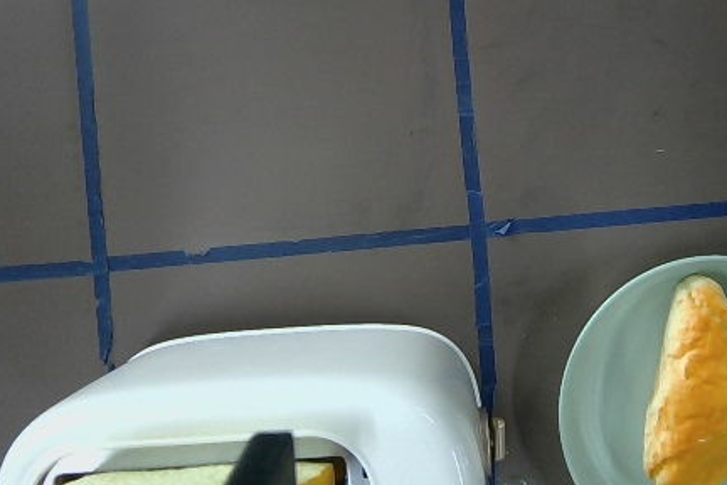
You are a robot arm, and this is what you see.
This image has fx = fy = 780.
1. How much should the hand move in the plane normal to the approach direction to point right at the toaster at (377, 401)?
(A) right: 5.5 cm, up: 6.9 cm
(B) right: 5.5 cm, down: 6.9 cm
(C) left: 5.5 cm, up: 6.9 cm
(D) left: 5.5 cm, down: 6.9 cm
(D) left: 5.5 cm, down: 6.9 cm
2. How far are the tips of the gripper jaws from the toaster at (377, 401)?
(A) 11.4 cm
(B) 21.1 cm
(B) 21.1 cm
